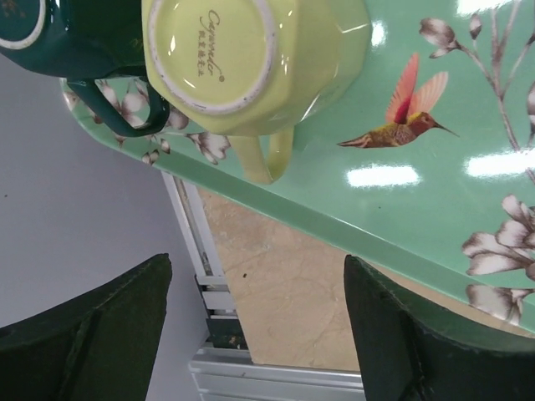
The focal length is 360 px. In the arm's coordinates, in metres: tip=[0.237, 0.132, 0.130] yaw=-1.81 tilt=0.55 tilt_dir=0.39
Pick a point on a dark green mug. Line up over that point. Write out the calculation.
Dark green mug: at (72, 39)
Where the gripper would land: (319, 178)
Offset right in the image ≈ -0.080 m
Offset up in the image ≈ 0.083 m
Image right, in the arm's axes = (cos(yaw), sin(yaw)) = (cos(-1.81), sin(-1.81)) = (-0.237, -0.972)
Image up, in the arm's axes = (-sin(yaw), cos(yaw)) = (0.972, -0.237)
Move = offset right × image right + offset up × image up = -0.080 × (-0.237, -0.972) + 0.083 × (0.972, -0.237) = (0.100, 0.058) m
New position = tip + move = (0.237, 0.132) + (0.100, 0.058) = (0.337, 0.190) m
Length of the move = √(0.100² + 0.058²) = 0.116 m
Lined up before the move (within 0.02 m)? 0.116 ≥ 0.02, so no
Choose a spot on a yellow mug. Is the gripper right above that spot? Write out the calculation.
Yellow mug: at (254, 62)
Where the gripper would land: (319, 178)
Offset right in the image ≈ 0.000 m
Offset up in the image ≈ 0.076 m
Image right, in the arm's axes = (cos(yaw), sin(yaw)) = (cos(-1.81), sin(-1.81)) = (-0.237, -0.972)
Image up, in the arm's axes = (-sin(yaw), cos(yaw)) = (0.972, -0.237)
Move = offset right × image right + offset up × image up = 0.000 × (-0.237, -0.972) + 0.076 × (0.972, -0.237) = (0.074, -0.018) m
New position = tip + move = (0.237, 0.132) + (0.074, -0.018) = (0.311, 0.114) m
Length of the move = √(0.074² + (-0.018)²) = 0.076 m
Lined up (within 0.02 m)? 0.076 ≥ 0.02, so no
